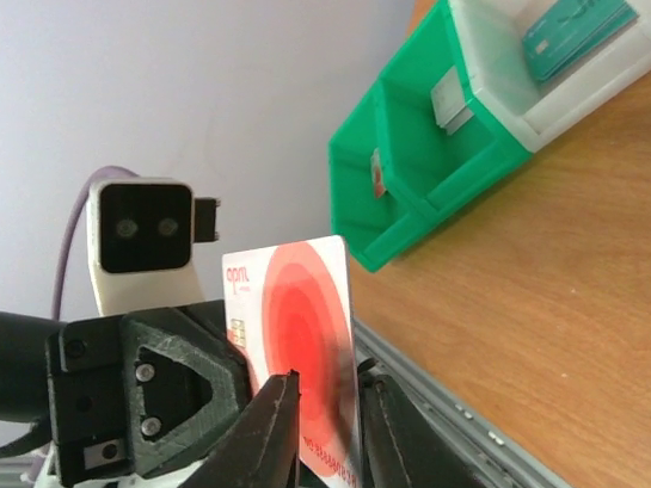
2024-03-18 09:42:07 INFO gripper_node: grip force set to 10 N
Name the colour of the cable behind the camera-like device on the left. Purple
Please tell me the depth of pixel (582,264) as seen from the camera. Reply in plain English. Somewhere near 33.7 centimeters.
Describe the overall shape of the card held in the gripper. Rectangular with rounded corners
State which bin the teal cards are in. The teal cards are in the white bin.
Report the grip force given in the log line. The grip force was set to 10 N.
